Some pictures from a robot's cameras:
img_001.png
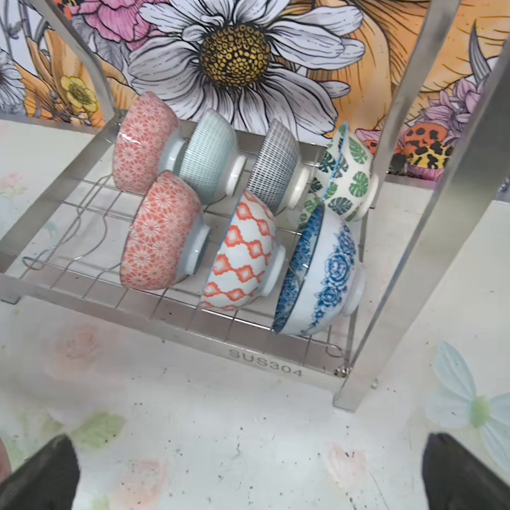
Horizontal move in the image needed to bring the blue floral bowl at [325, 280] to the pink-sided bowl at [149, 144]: left.
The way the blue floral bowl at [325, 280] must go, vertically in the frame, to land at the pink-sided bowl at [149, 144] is up.
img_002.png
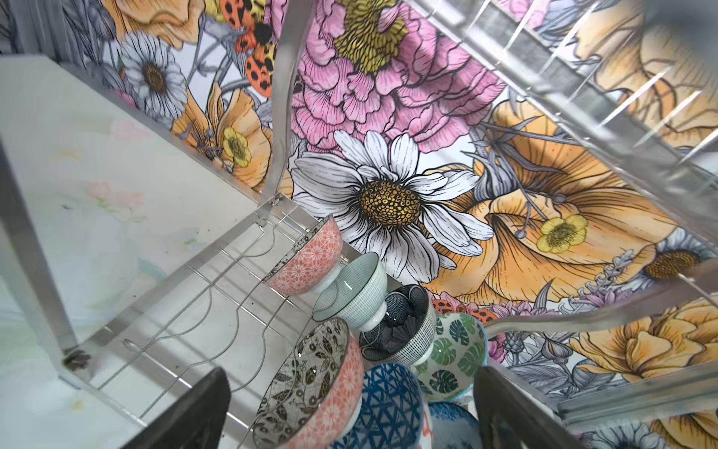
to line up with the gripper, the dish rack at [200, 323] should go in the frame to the right.
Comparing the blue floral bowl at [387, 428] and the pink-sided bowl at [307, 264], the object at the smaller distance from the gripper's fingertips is the pink-sided bowl.
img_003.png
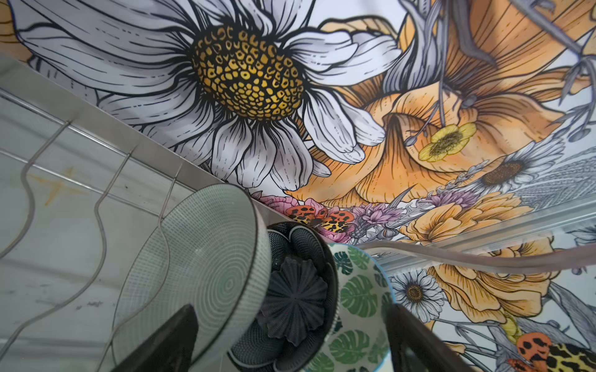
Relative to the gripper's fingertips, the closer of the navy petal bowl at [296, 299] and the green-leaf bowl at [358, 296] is the navy petal bowl.
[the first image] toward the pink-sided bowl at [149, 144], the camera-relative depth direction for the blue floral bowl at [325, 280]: farther
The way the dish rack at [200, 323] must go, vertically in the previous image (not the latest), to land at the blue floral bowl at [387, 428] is down.
